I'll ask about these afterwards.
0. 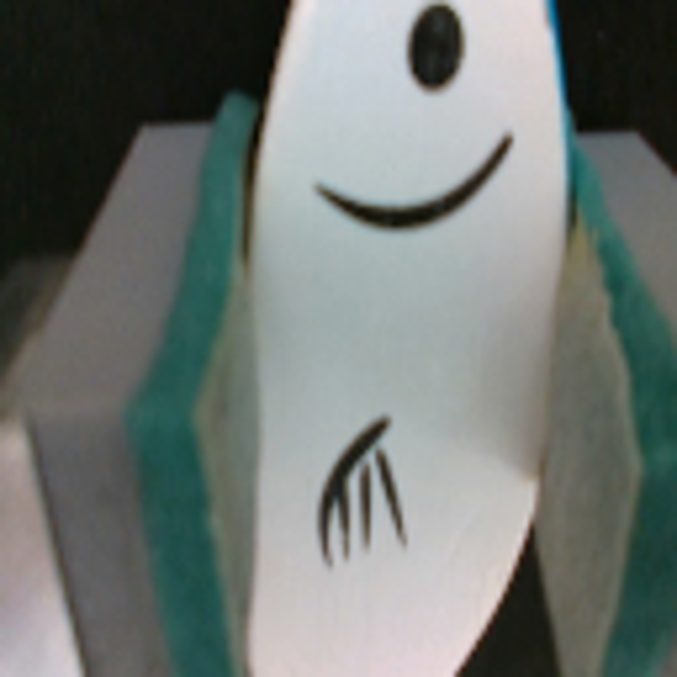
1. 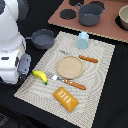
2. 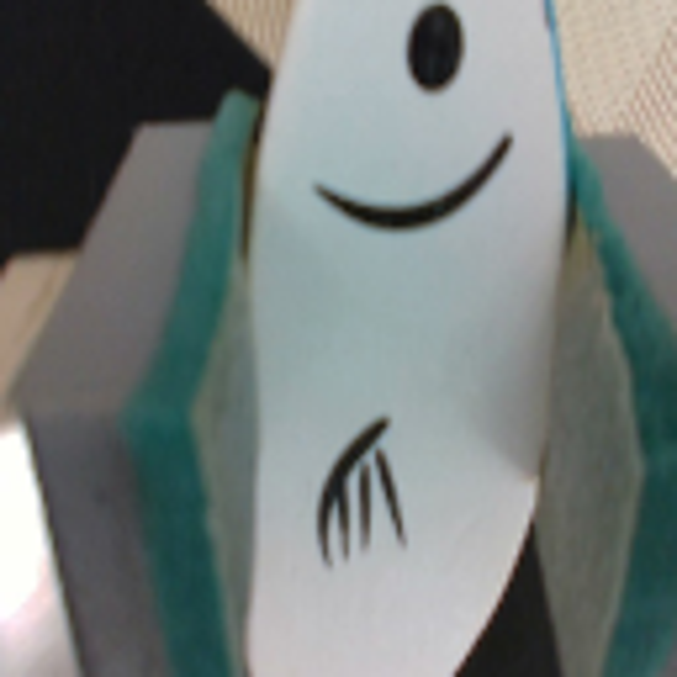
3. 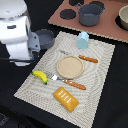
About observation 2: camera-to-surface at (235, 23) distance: 6.1 inches
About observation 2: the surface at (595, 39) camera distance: 6.1 inches
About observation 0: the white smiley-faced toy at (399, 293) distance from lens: 2.7 inches
